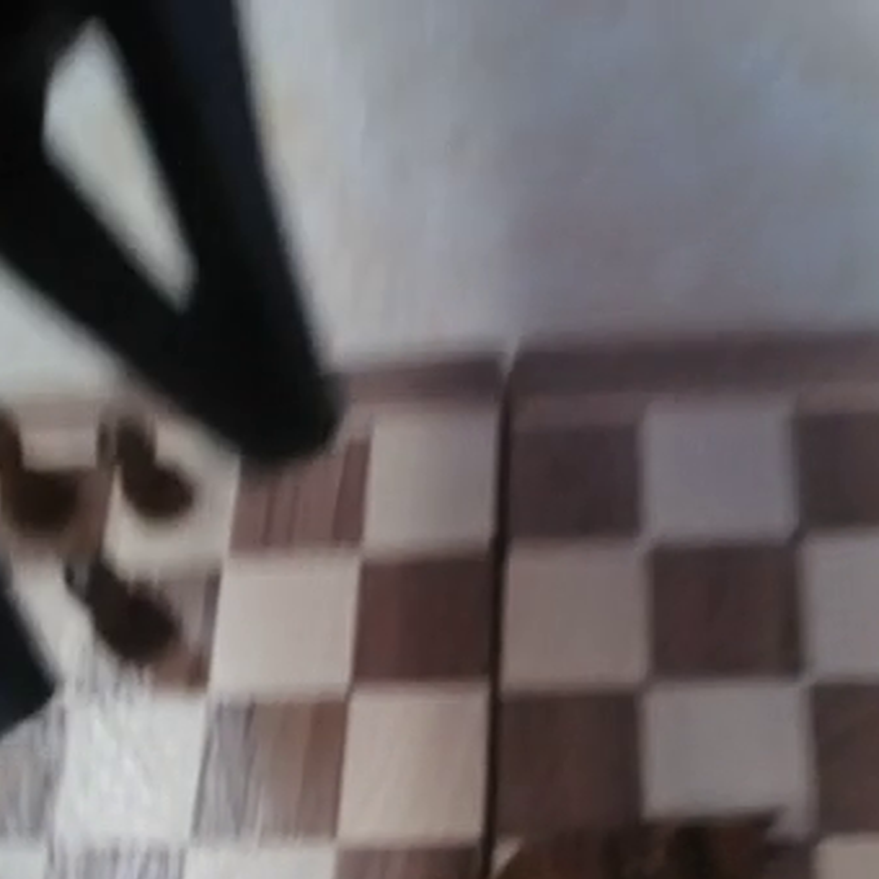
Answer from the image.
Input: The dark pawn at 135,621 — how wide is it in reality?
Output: ~1.4 cm.
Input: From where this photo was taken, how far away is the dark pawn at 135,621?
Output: ~26.5 cm.
